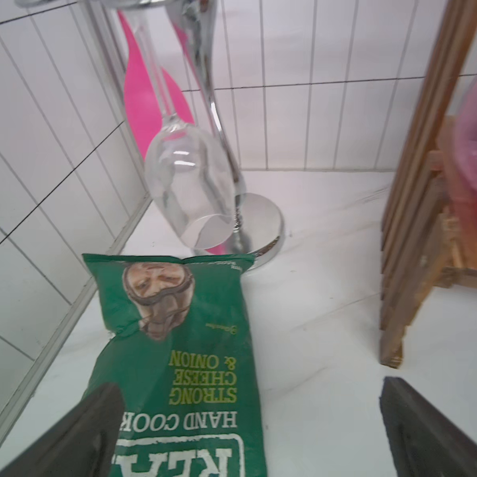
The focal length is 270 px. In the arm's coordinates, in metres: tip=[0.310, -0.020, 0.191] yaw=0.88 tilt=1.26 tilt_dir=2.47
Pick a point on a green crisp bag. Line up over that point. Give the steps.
Green crisp bag: pixel (177, 355)
Where the gripper would land: (254, 467)
Offset right in the image ≈ -0.063 m
Offset up in the image ≈ 0.070 m
Image right, in the arm's axes = (cos(yaw), sin(yaw)) = (cos(0.88), sin(0.88)) = (0.637, 0.771)
Image up, in the arm's axes = (-sin(yaw), cos(yaw)) = (-0.771, 0.637)
Move = offset right × image right + offset up × image up = -0.063 × (0.637, 0.771) + 0.070 × (-0.771, 0.637) = (-0.094, -0.004) m
Target = tip + move = (0.310, -0.020) + (-0.094, -0.004) = (0.216, -0.024) m
Distance to move = √((-0.094)² + (-0.004)²) = 0.094 m
Lined up to begin with (within 0.02 m)? 0.094 ≥ 0.02, so no
